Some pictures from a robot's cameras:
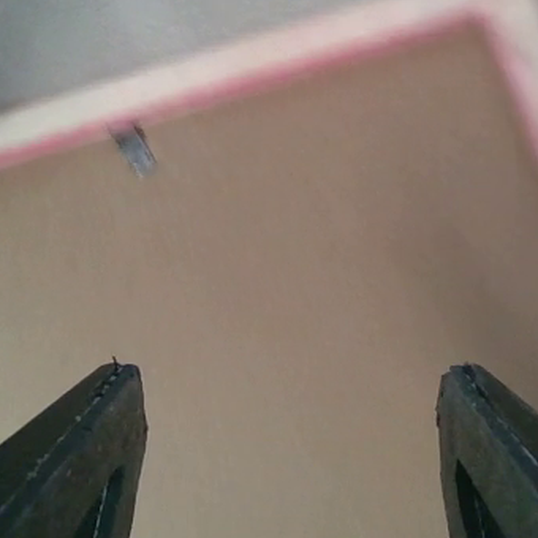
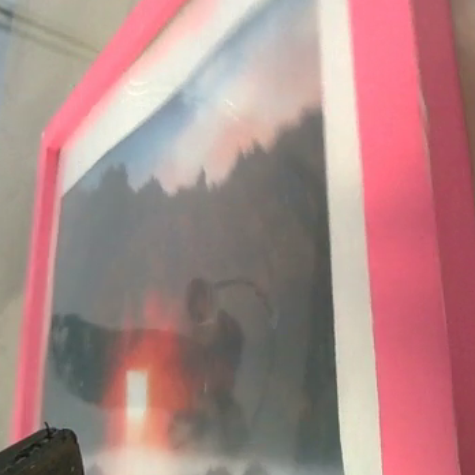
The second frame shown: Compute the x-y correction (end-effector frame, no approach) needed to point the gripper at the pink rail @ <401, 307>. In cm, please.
right: 2.3 and up: 1.1
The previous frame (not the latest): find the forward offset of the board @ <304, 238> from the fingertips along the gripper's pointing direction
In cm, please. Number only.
9.7
